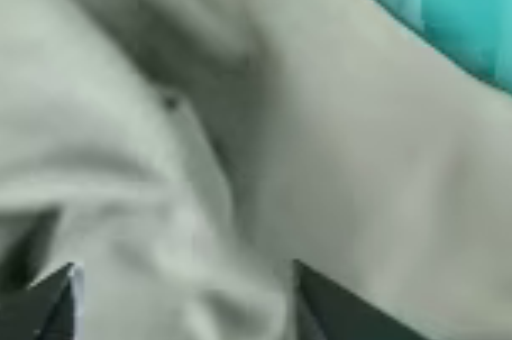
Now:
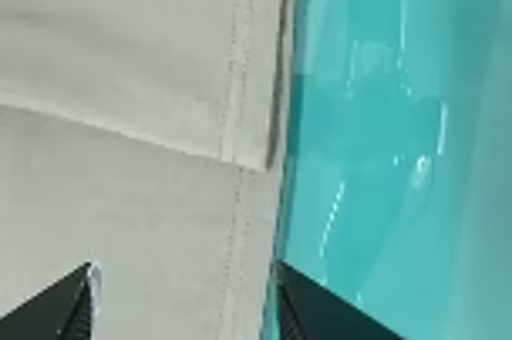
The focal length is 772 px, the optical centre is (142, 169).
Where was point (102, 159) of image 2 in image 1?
out of view
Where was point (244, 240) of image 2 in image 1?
out of view
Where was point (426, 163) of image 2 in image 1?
out of view
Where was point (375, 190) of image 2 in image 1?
out of view
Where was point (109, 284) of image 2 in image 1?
out of view
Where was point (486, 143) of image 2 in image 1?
out of view
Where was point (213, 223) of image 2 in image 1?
out of view
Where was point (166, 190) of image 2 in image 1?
out of view
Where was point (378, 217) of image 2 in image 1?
out of view
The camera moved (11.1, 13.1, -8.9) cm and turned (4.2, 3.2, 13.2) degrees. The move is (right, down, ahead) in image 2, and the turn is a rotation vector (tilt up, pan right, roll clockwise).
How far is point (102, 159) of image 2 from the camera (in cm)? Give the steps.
Same point in image 1: out of view, so can't triangulate
Depth by eye ≈ 34.9 cm
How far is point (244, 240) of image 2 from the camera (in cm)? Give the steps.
Same point in image 1: out of view, so can't triangulate
Depth by eye ≈ 34.0 cm
